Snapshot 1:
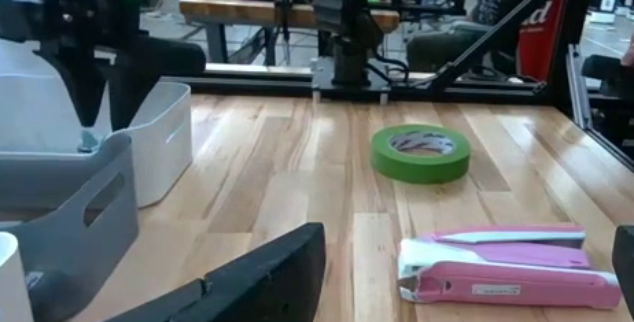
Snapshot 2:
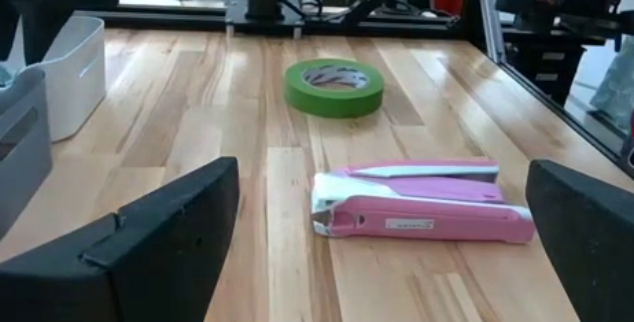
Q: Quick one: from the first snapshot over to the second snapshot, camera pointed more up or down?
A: Down
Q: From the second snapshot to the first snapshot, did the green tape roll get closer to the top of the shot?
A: No
